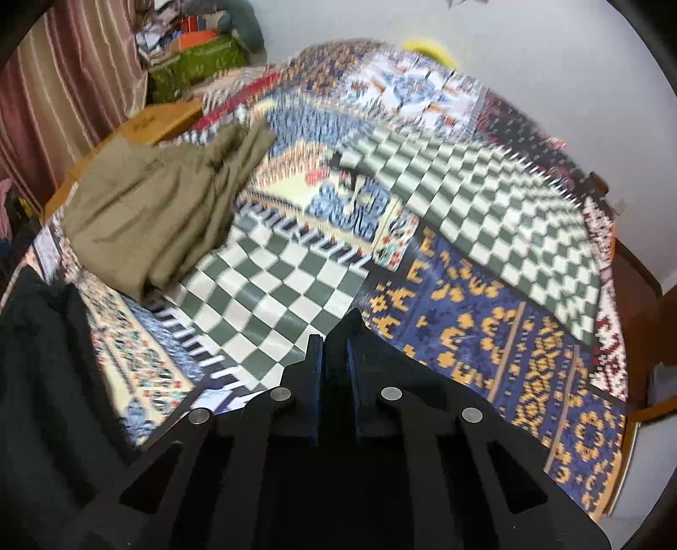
The actual distance between the point at 177,342 and the point at 177,297 is close to 3 cm.
The real-world distance between the point at 356,157 and the point at 460,263 is approximately 10 cm.
The real-world distance between the point at 533,175 and the point at 158,193 is approximately 38 cm.
